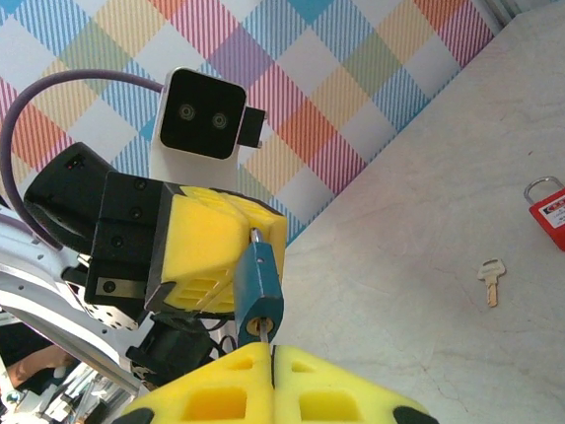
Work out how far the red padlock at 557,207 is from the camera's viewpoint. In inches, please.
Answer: 12.8 inches.
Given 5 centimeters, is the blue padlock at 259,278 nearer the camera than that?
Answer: No.
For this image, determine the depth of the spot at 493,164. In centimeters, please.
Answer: 45.9 centimeters.
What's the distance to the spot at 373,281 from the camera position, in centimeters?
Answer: 46.6 centimeters.
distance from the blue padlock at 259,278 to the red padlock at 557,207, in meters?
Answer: 0.316 meters.
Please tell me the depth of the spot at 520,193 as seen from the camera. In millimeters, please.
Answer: 396 millimeters.
